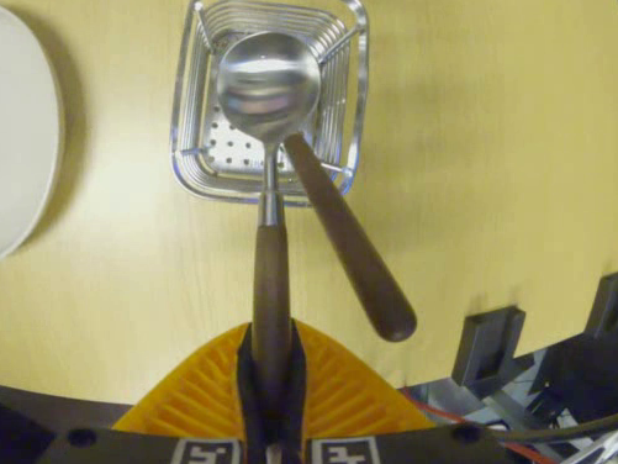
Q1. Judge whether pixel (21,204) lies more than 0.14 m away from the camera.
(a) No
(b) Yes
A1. b

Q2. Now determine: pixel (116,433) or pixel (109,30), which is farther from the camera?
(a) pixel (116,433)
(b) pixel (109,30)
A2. b

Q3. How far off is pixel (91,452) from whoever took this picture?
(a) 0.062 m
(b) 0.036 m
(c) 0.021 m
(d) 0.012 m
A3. a

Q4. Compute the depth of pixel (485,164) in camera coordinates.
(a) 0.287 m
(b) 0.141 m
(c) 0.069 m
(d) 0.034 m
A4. a

